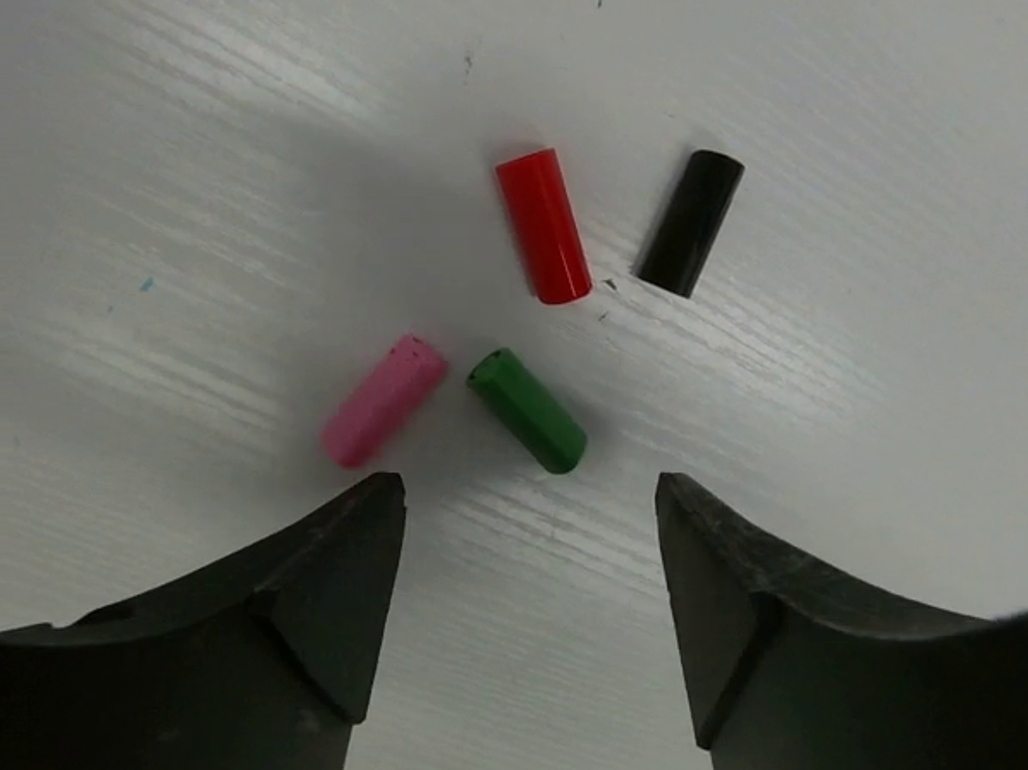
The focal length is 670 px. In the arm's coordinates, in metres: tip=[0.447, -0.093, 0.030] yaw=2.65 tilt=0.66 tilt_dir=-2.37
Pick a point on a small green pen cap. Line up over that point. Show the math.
Small green pen cap: at (506, 385)
Where the gripper would land: (519, 468)
Offset right in the image ~ -0.005 m
Offset up in the image ~ 0.021 m
Image right, in the arm's axes = (cos(yaw), sin(yaw)) = (cos(2.65), sin(2.65)) = (-0.882, 0.472)
Image up, in the arm's axes = (-sin(yaw), cos(yaw)) = (-0.472, -0.882)
Move = offset right * image right + offset up * image up = -0.005 * (-0.882, 0.472) + 0.021 * (-0.472, -0.882) = (-0.006, -0.021) m
Goal = tip + move = (0.447, -0.093) + (-0.006, -0.021) = (0.441, -0.114) m
Length of the move = sqrt((-0.006)**2 + (-0.021)**2) = 0.022 m
Lined up to begin with (within 0.02 m)? 0.022 >= 0.02, so no
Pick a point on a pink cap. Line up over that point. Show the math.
Pink cap: at (406, 377)
Where the gripper would land: (519, 468)
Offset right in the image ~ -0.025 m
Offset up in the image ~ 0.024 m
Image right, in the arm's axes = (cos(yaw), sin(yaw)) = (cos(2.65), sin(2.65)) = (-0.882, 0.472)
Image up, in the arm's axes = (-sin(yaw), cos(yaw)) = (-0.472, -0.882)
Move = offset right * image right + offset up * image up = -0.025 * (-0.882, 0.472) + 0.024 * (-0.472, -0.882) = (0.011, -0.033) m
Goal = tip + move = (0.447, -0.093) + (0.011, -0.033) = (0.458, -0.126) m
Length of the move = sqrt(0.011**2 + (-0.033)**2) = 0.035 m
Lined up to begin with (within 0.02 m)? 0.035 >= 0.02, so no
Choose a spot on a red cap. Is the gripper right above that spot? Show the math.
Red cap: at (533, 186)
Where the gripper would land: (519, 468)
Offset right in the image ~ 0.002 m
Offset up in the image ~ 0.062 m
Image right, in the arm's axes = (cos(yaw), sin(yaw)) = (cos(2.65), sin(2.65)) = (-0.882, 0.472)
Image up, in the arm's axes = (-sin(yaw), cos(yaw)) = (-0.472, -0.882)
Move = offset right * image right + offset up * image up = 0.002 * (-0.882, 0.472) + 0.062 * (-0.472, -0.882) = (-0.031, -0.054) m
Goal = tip + move = (0.447, -0.093) + (-0.031, -0.054) = (0.416, -0.147) m
Length of the move = sqrt((-0.031)**2 + (-0.054)**2) = 0.062 m
Lined up (within 0.02 m)? 0.062 >= 0.02, so no
